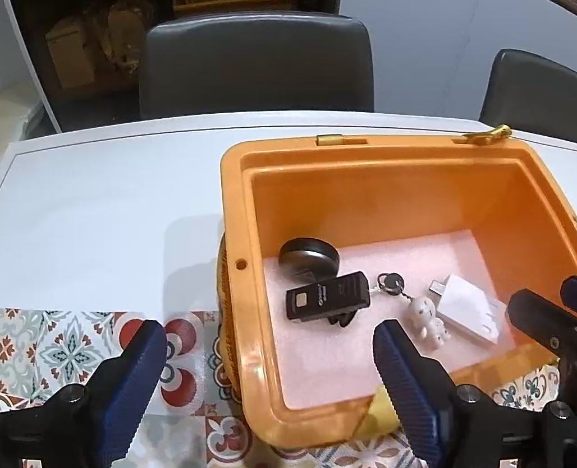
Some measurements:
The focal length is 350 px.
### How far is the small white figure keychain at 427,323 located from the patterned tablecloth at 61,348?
35.4 centimetres

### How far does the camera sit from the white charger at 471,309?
30.0 centimetres

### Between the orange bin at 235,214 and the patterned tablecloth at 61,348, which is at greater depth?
the patterned tablecloth

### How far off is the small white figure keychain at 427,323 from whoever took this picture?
28.6 centimetres

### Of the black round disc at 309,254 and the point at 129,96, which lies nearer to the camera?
the black round disc at 309,254

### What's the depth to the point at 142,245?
35.2 centimetres

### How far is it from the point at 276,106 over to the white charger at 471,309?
41.6 centimetres

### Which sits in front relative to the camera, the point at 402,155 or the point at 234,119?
the point at 402,155

